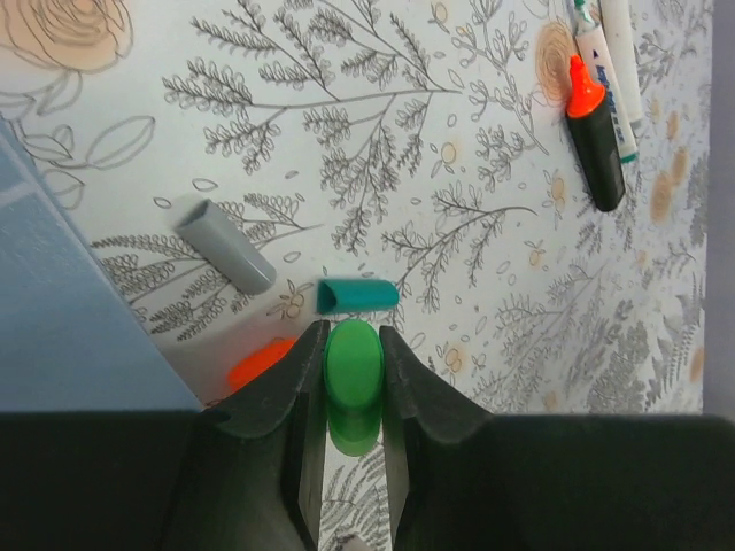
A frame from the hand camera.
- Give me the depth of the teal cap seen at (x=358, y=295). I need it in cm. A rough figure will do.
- Around 16 cm.
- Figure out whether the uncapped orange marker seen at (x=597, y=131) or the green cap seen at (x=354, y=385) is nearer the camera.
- The green cap.
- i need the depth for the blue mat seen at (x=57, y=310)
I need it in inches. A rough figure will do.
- Around 4 in.
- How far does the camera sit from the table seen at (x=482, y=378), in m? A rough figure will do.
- Around 0.23 m.
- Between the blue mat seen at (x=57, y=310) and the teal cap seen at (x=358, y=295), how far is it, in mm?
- Around 92 mm.
